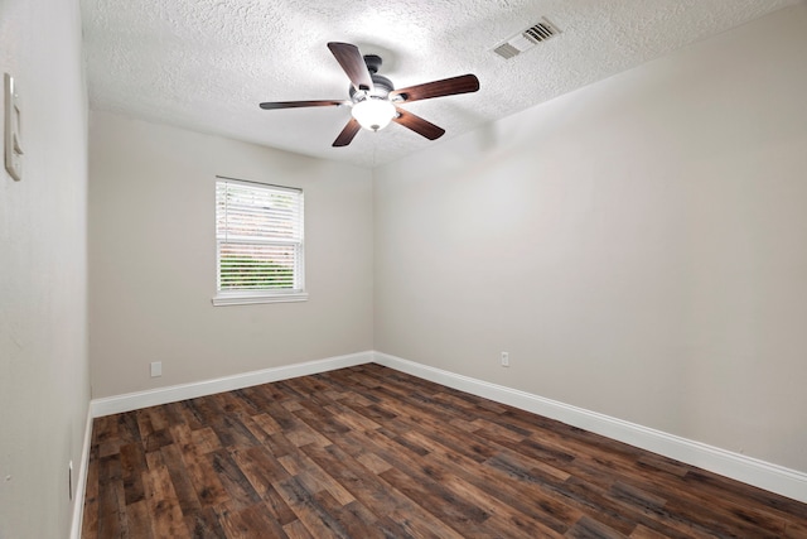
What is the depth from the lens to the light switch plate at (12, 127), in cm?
58.1
